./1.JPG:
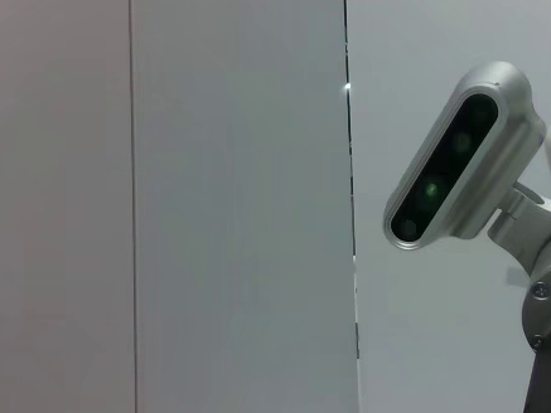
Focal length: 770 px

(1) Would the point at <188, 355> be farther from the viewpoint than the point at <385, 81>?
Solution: no
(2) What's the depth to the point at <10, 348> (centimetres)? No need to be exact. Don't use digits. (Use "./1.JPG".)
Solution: fifty-one centimetres
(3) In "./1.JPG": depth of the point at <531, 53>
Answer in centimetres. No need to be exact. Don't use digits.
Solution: eighty-six centimetres
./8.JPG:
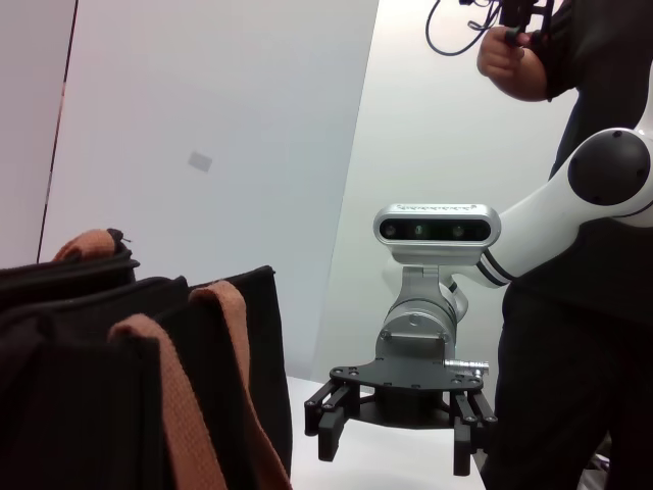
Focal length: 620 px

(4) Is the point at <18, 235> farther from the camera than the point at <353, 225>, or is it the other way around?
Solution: the point at <353, 225>
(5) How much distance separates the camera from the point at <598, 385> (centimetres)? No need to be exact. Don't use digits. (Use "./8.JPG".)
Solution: eighty-nine centimetres
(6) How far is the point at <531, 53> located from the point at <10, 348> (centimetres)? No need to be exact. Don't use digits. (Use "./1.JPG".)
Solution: sixty-four centimetres
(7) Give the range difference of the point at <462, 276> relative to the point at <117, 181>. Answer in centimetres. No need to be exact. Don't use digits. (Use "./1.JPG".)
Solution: twenty-nine centimetres
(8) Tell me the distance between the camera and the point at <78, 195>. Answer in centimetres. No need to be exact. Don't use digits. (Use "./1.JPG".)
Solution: fifty-seven centimetres
